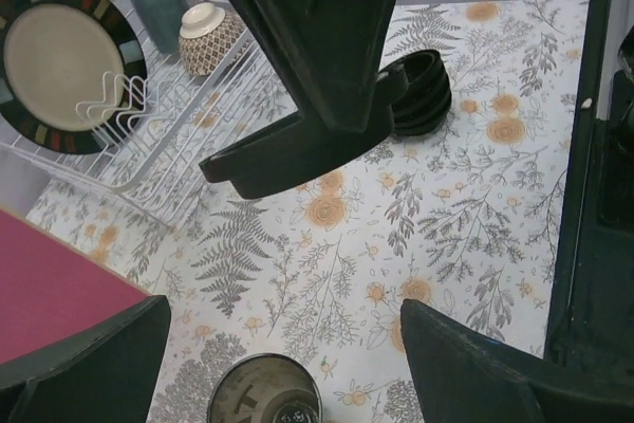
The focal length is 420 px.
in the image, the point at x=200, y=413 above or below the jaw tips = below
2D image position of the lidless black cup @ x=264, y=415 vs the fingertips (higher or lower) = lower
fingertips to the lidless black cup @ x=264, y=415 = 10.6 in
